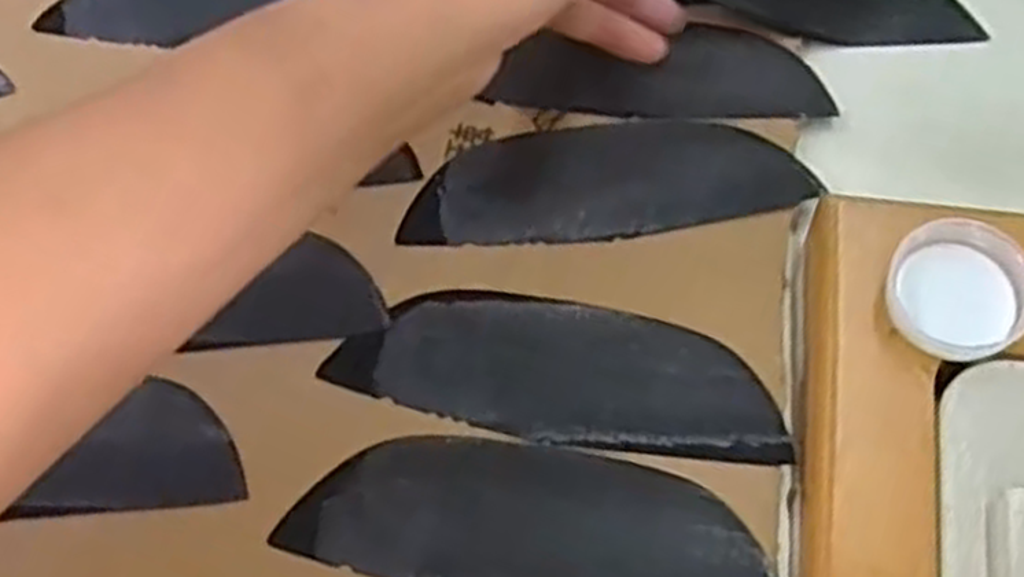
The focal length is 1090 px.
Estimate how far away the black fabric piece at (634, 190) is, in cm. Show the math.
Edge pixels: (397, 231), (821, 185)
Real size ≈ 14.5 cm
Apparent size = √((821 - 397)² + (231 - 185)²) = 426 px
Depth = focal length · real size / apparent size = 1090 · 14.5 / 426 = 37.1 cm
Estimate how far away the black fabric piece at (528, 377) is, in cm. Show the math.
Edge pixels: (317, 371), (788, 433)
Real size ≈ 14.5 cm
Apparent size = √((788 - 317)² + (433 - 371)²) = 475 px
Depth = focal length · real size / apparent size = 1090 · 14.5 / 475 = 33.3 cm
